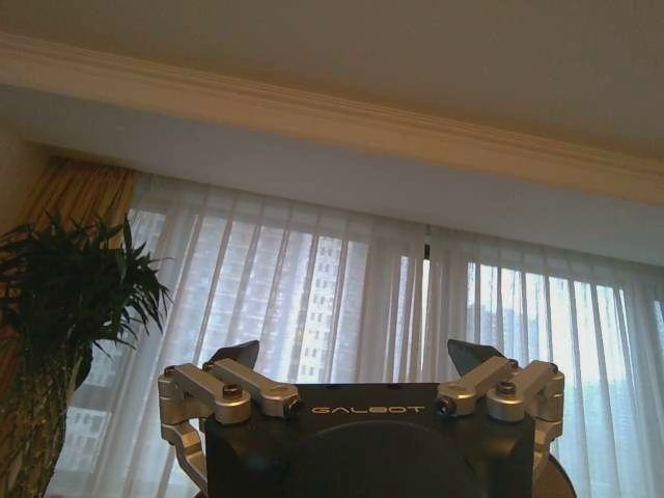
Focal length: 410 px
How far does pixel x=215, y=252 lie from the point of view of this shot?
approx. 2516 mm

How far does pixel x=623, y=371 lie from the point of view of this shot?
approx. 2522 mm

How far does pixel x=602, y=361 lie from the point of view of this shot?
approx. 2525 mm

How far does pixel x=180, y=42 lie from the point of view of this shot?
approx. 1707 mm

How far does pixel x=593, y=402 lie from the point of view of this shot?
approx. 2430 mm

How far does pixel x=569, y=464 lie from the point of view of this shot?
approx. 2287 mm

